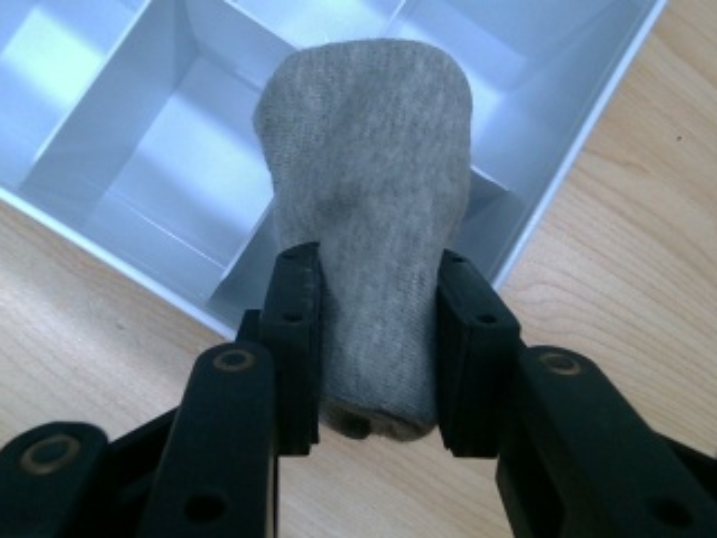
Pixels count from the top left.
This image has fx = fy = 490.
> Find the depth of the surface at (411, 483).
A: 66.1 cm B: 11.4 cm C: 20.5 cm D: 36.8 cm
C
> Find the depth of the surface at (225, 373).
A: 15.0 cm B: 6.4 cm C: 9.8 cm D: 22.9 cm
B
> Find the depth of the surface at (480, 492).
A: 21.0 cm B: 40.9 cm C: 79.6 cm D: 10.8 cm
A
